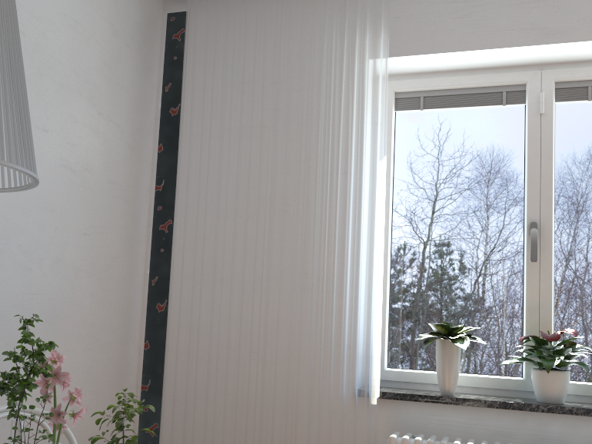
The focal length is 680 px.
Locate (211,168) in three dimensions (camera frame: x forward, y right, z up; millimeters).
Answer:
(3277, -406, 257)

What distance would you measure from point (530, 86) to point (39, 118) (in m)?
2.16

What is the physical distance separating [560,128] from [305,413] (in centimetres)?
173

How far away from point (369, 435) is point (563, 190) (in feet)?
4.58

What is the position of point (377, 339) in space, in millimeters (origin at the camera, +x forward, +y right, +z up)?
(2918, 349, -505)

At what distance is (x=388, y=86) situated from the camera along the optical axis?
3.40m

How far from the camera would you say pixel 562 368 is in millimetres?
3012

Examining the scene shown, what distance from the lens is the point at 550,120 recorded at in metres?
3.16

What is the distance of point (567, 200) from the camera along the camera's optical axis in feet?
10.2

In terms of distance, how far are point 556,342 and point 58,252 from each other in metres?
2.17

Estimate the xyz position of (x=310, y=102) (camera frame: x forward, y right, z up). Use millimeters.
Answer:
(3175, 68, 550)

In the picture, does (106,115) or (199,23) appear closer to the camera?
(106,115)

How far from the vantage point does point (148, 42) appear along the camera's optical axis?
3.45 m

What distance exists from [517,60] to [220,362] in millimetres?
1935

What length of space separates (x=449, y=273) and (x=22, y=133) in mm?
2593

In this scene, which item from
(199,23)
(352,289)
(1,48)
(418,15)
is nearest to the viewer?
(1,48)

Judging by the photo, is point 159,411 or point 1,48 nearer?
point 1,48

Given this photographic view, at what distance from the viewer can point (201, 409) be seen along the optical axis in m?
3.11

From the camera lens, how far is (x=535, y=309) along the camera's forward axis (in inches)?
120

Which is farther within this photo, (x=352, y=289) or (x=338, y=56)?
(x=338, y=56)

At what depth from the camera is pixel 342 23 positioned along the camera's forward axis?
10.6ft

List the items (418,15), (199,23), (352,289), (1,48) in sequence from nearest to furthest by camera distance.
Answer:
(1,48)
(352,289)
(418,15)
(199,23)

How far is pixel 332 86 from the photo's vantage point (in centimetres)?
317
